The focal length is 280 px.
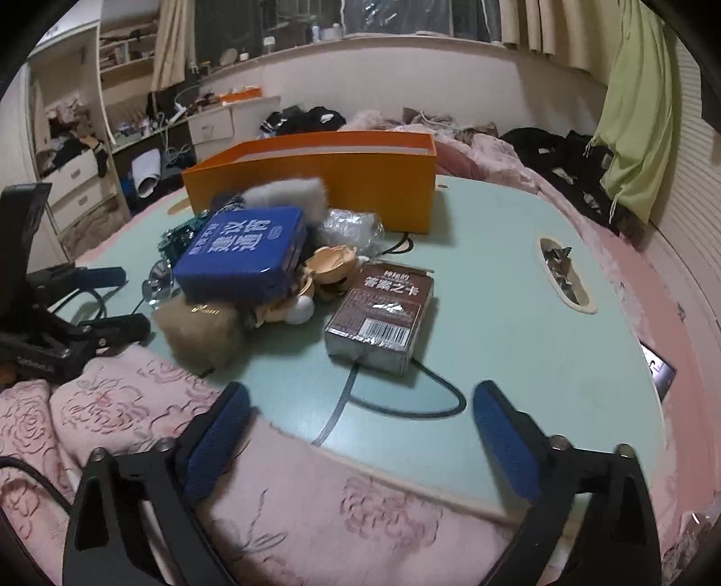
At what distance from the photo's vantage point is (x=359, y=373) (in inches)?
5.30

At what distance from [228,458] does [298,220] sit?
4.97 inches

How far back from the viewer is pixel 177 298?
0.136m

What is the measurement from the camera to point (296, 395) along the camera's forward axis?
4.97 inches

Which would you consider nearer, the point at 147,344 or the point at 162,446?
the point at 162,446

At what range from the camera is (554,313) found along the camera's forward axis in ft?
0.526

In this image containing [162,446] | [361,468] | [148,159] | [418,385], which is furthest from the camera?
[148,159]

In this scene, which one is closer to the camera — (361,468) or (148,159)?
(361,468)

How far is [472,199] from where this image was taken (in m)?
0.288

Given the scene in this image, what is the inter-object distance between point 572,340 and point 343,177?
195mm

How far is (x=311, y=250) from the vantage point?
7.03 inches

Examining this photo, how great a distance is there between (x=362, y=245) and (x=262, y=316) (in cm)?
8.4

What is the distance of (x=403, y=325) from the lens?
0.132 m

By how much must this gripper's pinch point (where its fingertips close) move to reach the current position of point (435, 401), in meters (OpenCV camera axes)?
(0.034, 0.009, -0.007)

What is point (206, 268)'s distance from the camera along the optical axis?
12.6 cm

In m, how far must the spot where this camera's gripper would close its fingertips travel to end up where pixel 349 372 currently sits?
0.009

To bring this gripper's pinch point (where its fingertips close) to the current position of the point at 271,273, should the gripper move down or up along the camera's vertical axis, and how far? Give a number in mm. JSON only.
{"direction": "up", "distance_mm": 51}

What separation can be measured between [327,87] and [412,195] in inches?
55.06

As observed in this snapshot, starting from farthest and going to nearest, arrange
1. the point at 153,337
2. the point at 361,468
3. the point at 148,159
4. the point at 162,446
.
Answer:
1. the point at 148,159
2. the point at 153,337
3. the point at 361,468
4. the point at 162,446

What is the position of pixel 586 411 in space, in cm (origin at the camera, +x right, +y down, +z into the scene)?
(12.3, 5.8, 10.6)

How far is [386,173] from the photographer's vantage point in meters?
0.188

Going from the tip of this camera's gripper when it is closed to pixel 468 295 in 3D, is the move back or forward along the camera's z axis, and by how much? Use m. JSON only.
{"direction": "forward", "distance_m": 0.045}

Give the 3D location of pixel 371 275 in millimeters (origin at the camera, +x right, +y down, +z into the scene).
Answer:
(7, -16, 159)

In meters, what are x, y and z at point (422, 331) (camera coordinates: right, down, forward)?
(0.035, 0.015, 0.154)

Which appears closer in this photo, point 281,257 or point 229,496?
point 229,496

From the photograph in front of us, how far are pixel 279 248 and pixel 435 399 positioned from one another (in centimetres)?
10.5

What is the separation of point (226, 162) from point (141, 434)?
0.989 ft
